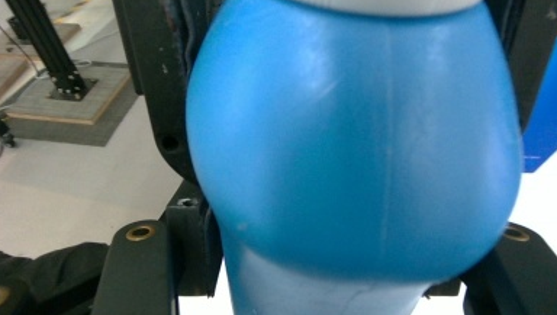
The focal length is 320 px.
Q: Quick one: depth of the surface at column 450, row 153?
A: roughly 4.8 cm
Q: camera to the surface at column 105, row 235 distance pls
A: roughly 102.5 cm
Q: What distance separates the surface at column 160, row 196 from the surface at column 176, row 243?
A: roughly 113.8 cm
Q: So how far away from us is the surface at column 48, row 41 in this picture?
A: roughly 126.6 cm
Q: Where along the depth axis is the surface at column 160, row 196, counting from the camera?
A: roughly 113.3 cm
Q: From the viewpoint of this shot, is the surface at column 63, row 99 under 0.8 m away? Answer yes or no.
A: no
